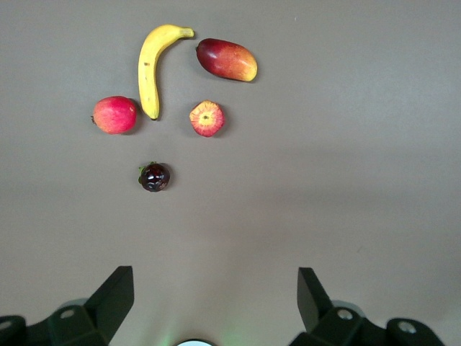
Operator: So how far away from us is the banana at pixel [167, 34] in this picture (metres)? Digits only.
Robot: 0.528
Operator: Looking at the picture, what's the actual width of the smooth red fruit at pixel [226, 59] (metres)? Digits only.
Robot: 0.063
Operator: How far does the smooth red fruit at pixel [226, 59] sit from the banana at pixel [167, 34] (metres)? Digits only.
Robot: 0.126
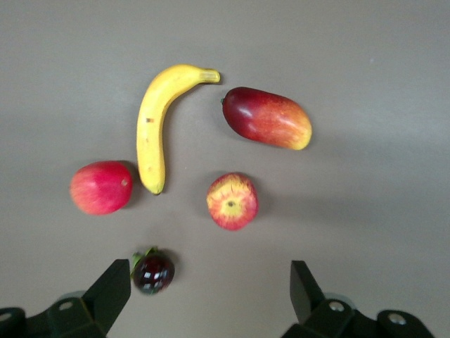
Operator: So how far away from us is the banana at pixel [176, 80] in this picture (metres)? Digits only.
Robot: 0.352
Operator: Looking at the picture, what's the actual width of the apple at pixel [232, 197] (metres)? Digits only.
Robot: 0.066
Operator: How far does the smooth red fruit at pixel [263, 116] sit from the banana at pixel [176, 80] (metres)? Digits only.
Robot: 0.124
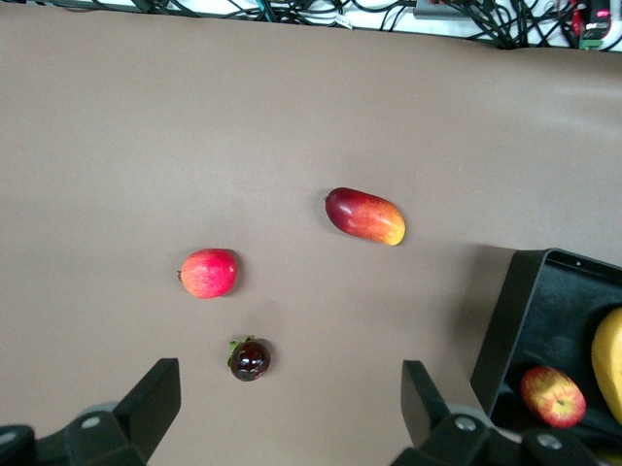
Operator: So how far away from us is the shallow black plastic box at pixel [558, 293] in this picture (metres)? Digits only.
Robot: 0.557
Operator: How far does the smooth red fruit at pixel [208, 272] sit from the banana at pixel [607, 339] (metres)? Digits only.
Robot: 0.571
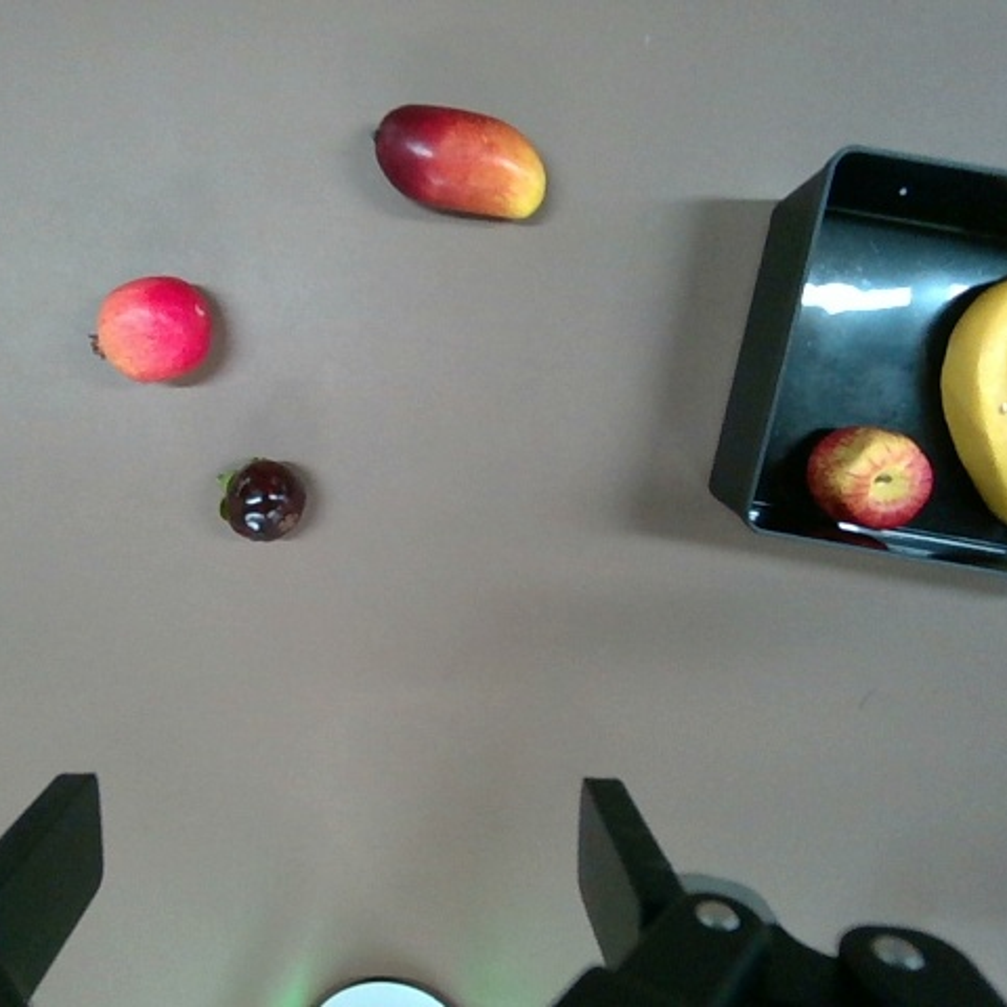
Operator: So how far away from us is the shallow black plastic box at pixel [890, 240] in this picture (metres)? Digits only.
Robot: 0.586
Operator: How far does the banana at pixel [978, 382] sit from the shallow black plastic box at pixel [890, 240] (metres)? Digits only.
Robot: 0.120
